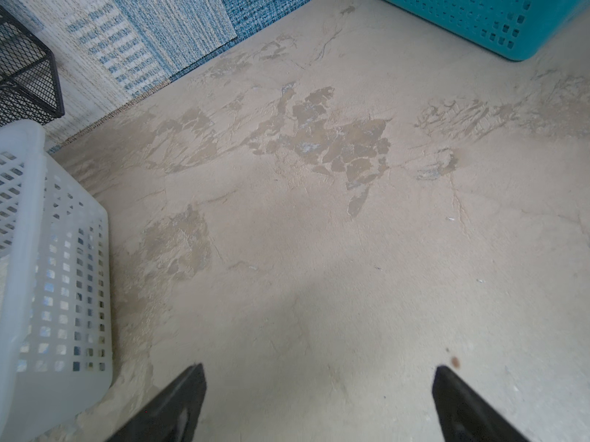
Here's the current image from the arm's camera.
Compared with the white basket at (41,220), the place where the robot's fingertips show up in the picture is lower.
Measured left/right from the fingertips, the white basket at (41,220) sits 19.8 cm left.
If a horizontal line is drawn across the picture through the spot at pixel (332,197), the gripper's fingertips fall below it.
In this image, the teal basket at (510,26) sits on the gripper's right.
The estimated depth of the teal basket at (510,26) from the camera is 25.0 cm.
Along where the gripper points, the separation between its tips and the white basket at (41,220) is 9.8 cm.
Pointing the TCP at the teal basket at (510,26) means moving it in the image up.
